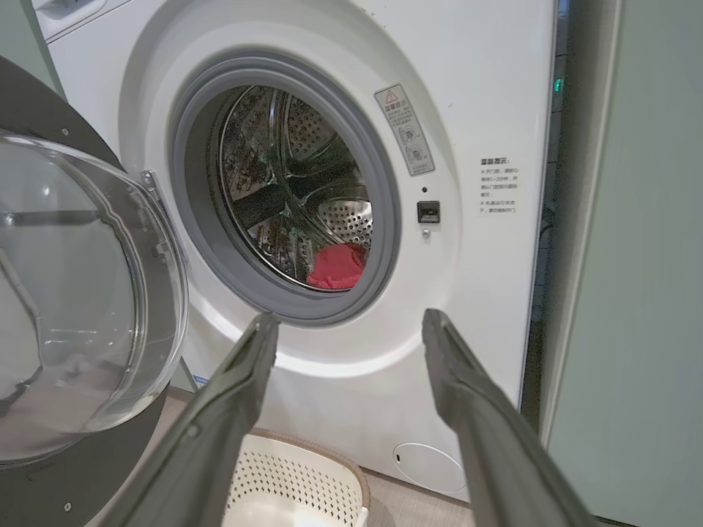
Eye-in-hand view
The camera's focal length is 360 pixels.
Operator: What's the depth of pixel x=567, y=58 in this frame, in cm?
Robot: 26.1
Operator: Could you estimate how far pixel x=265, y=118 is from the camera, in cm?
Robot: 69.2
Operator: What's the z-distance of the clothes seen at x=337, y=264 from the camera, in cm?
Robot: 58.8
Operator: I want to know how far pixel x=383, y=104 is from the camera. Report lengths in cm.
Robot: 32.2
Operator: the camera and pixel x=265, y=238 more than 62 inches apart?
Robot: no
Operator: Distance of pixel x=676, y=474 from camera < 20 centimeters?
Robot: no
